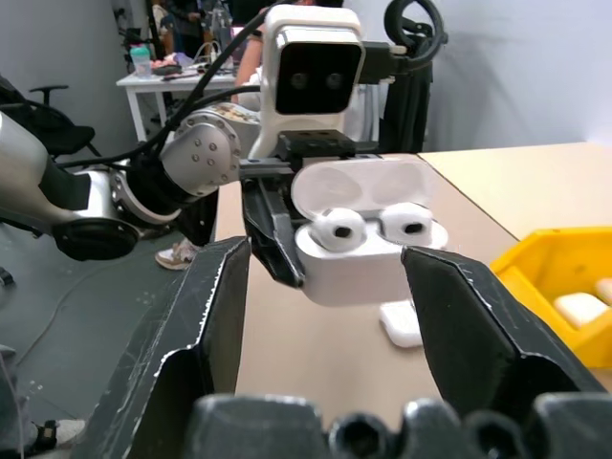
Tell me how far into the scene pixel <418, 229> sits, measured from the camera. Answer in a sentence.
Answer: The range from the camera to pixel <418, 229> is 13.9 cm.
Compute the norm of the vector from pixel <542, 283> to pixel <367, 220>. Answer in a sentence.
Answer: The estimated distance from pixel <367, 220> to pixel <542, 283> is 31.9 cm.
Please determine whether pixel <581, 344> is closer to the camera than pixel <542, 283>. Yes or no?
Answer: Yes.
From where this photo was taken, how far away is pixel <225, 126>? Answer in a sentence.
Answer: Pixel <225, 126> lies at roughly 26.4 cm from the camera.
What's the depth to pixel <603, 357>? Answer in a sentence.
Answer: From where the picture was taken, pixel <603, 357> is about 29.6 cm away.
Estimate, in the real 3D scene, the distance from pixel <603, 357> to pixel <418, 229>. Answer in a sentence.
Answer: Measured point to point, pixel <603, 357> and pixel <418, 229> are 27.2 cm apart.
